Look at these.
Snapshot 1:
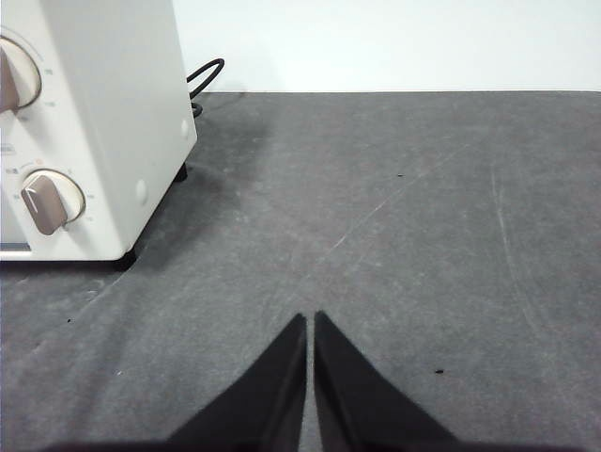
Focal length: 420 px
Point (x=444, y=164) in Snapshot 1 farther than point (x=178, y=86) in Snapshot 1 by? 6.5 centimeters
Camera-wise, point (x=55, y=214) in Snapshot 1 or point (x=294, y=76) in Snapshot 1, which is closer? Point (x=55, y=214) in Snapshot 1
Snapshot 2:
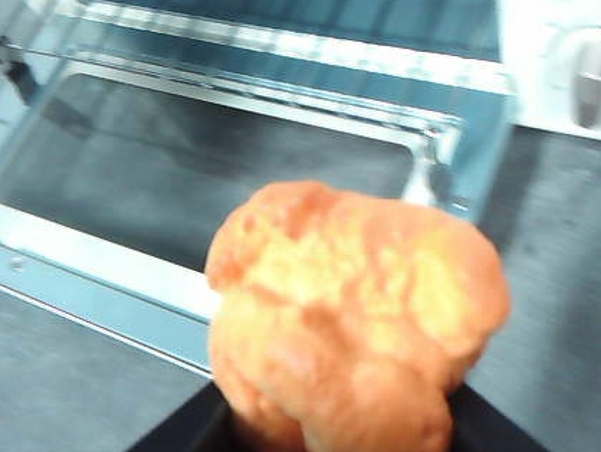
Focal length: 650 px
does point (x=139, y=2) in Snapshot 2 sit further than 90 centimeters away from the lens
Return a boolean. False
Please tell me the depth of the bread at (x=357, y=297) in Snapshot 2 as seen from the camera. 10.6 centimeters
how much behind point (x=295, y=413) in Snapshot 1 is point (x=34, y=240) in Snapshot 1 18.3 centimeters
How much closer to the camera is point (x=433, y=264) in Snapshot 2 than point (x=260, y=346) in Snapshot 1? 15.4 centimeters
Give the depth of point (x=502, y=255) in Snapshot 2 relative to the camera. 29.9 centimeters
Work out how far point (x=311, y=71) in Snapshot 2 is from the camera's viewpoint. 33.7 centimeters
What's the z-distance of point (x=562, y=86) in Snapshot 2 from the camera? 25.9 centimeters
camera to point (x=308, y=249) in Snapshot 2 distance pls 11.0 centimeters
